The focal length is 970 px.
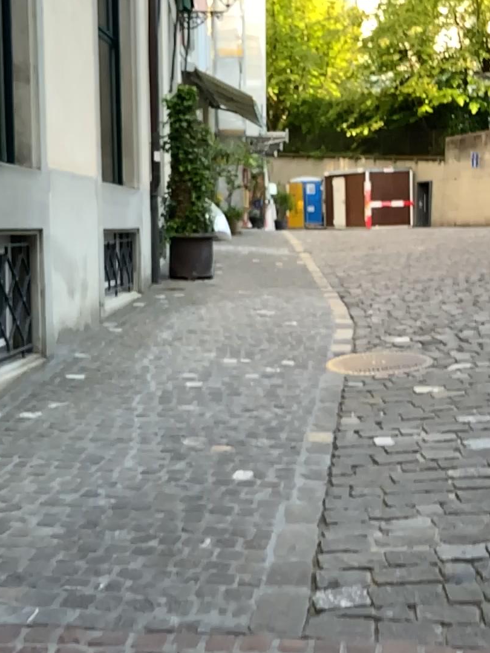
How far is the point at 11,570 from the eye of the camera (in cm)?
328

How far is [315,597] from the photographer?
9.97 ft

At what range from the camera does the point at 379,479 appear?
4.06 m

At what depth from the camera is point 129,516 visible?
3.74 m

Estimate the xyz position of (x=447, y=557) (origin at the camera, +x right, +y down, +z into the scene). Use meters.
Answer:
(0.69, 0.79, 3.30)

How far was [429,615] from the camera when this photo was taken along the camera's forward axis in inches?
114

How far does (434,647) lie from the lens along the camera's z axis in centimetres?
271

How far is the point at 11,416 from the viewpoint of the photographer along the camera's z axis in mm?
5041

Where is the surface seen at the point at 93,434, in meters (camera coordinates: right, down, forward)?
(-0.73, 0.52, 4.75)

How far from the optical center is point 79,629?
2877mm

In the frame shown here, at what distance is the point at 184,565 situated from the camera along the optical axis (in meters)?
3.29

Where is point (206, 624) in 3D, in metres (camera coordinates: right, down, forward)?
(-0.11, 0.88, 2.89)
